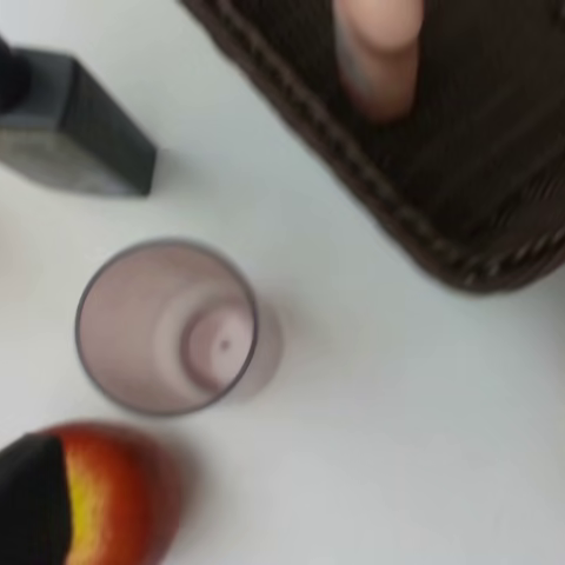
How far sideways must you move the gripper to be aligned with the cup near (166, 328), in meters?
0.083 m to the left
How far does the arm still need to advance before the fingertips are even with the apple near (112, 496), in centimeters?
13.8 cm
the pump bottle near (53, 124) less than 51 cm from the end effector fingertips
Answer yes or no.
yes
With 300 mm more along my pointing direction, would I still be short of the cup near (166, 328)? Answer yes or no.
no
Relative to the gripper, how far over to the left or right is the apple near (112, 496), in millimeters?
93 mm to the left
